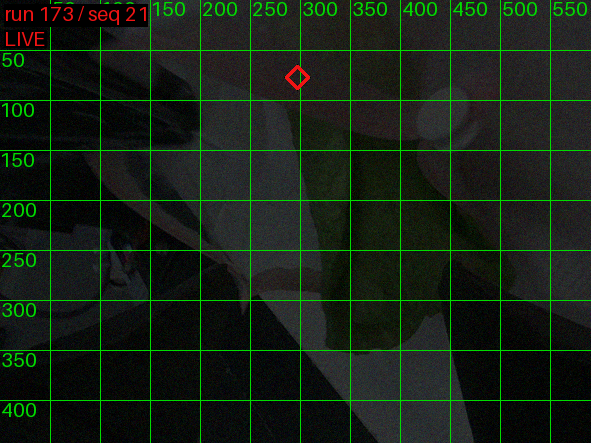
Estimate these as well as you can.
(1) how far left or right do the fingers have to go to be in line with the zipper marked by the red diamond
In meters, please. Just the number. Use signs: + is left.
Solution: 0.008
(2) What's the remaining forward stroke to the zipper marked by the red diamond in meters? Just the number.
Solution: 0.016
